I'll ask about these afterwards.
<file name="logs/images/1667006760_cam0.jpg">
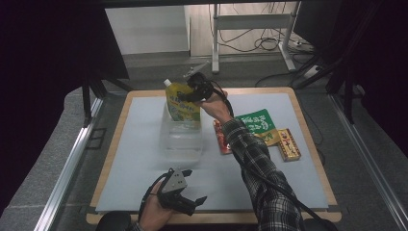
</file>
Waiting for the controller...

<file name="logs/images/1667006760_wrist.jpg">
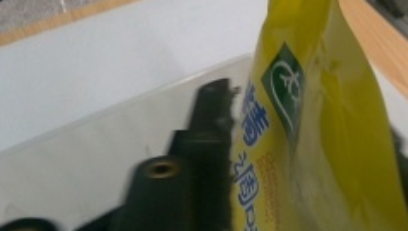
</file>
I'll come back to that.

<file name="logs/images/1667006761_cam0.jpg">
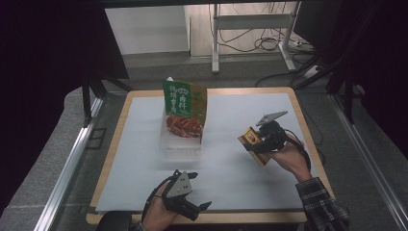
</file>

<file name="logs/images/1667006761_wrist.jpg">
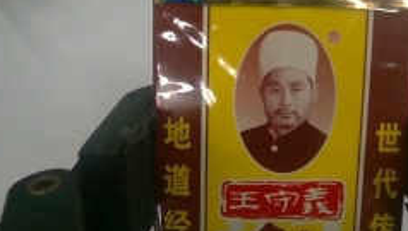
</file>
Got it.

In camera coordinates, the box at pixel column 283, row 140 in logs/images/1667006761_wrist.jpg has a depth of 0.08 metres.
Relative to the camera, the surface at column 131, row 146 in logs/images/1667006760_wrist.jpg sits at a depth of 0.22 metres.
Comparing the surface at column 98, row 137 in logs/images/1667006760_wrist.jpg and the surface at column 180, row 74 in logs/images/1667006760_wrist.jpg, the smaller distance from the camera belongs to the surface at column 98, row 137 in logs/images/1667006760_wrist.jpg.
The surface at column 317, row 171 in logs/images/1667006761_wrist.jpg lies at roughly 0.08 metres from the camera.
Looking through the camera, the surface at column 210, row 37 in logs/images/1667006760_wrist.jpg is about 0.35 metres away.
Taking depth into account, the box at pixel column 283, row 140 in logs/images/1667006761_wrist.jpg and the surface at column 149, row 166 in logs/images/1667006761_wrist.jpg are 0.03 metres apart.
